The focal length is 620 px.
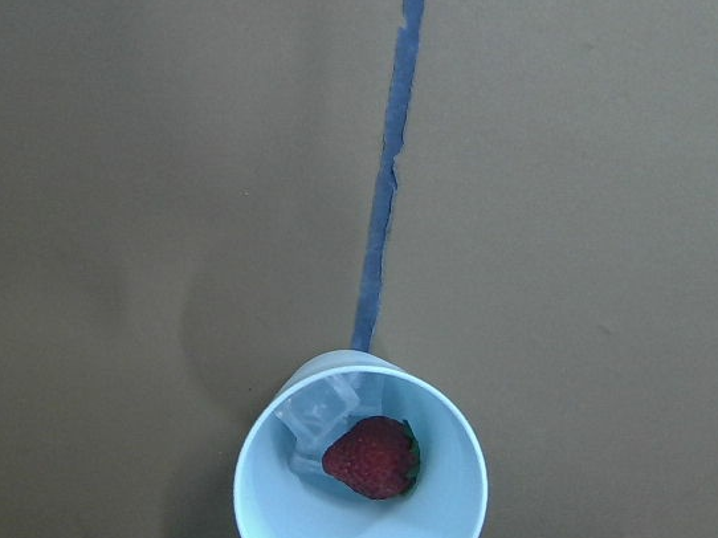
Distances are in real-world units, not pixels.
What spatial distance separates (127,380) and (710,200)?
267 mm

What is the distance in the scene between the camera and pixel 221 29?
25.6 cm

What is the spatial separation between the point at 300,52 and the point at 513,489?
212 millimetres

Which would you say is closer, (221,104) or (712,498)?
(221,104)

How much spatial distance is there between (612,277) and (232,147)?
0.18 m

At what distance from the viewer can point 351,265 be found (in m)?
0.27

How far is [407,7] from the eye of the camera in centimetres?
26.2

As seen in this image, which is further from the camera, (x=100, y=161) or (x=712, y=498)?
(x=712, y=498)

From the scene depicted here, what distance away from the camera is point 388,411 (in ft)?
0.87

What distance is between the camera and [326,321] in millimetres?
267

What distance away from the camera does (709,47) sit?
27.5 cm

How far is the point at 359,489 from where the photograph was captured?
9.79 inches

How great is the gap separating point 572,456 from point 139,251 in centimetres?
21.0

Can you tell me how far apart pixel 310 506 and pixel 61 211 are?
15.8 centimetres

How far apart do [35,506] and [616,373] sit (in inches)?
10.22

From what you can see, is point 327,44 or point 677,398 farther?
point 677,398

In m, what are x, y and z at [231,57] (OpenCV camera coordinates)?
(-0.054, -0.090, 0.257)

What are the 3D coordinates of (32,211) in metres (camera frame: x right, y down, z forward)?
(-0.138, -0.024, 0.254)

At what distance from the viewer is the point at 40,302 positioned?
25.6 cm

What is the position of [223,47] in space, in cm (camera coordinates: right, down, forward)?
(-5.7, -9.4, 25.7)

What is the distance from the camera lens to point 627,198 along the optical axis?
275mm
